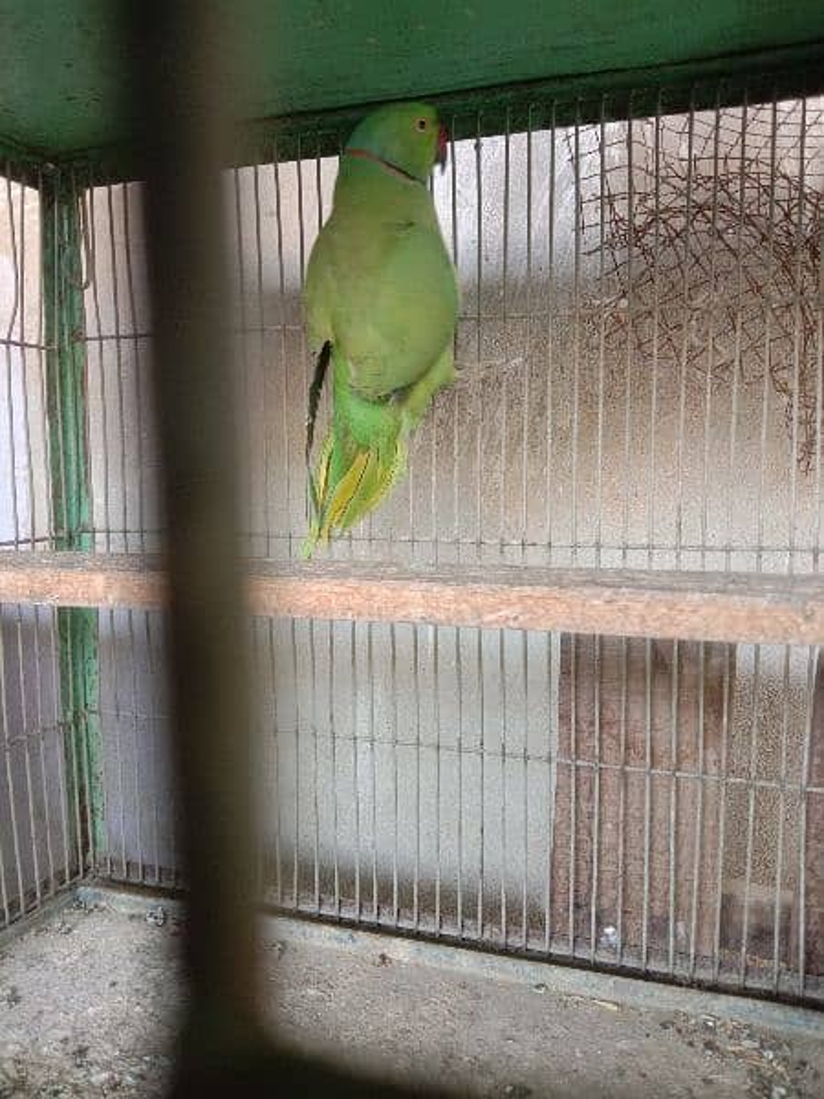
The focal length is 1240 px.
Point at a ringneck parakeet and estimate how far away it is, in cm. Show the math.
Location: (378, 312)
Edges: (352, 524), (407, 103)
Apparent size = √((407 - 352)² + (524 - 103)²) = 425 px
Physical size ≈ 23.2 cm
Distance = focal length · physical size / apparent size = 1240 · 23.2 / 425 = 67.7 cm
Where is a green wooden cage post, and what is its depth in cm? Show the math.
Location: (74, 506)
Edges: (57, 171), (90, 869)
Apparent size = √((90 - 57)² + (869 - 171)²) = 699 px
Physical size ≈ 51.5 cm
Distance = focal length · physical size / apparent size = 1240 · 51.5 / 699 = 91.4 cm
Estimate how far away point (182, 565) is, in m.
0.364
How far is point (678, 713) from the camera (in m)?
0.817
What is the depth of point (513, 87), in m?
0.753
